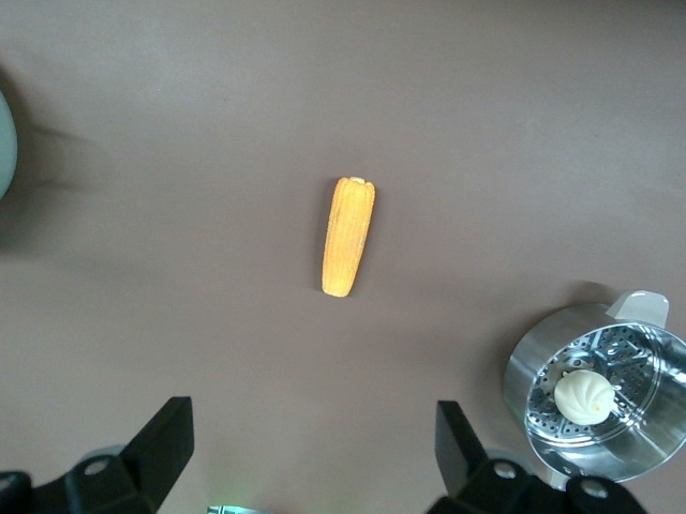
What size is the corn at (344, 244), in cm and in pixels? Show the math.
Physical size ≈ 15.7 cm
Edge pixels: (335, 296), (357, 178)
Apparent size = √((357 - 335)² + (296 - 178)²) = 120 px
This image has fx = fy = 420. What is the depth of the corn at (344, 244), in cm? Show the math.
Depth = focal length × physical size / apparent size = 420 × 15.7 / 120 = 55.0 cm
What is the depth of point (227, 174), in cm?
54.0
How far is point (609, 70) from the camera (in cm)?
51.8
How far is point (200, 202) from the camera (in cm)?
54.8
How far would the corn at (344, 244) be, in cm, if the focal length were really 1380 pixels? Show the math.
Depth = focal length × physical size / apparent size = 1380 × 15.7 / 120 = 180.6 cm
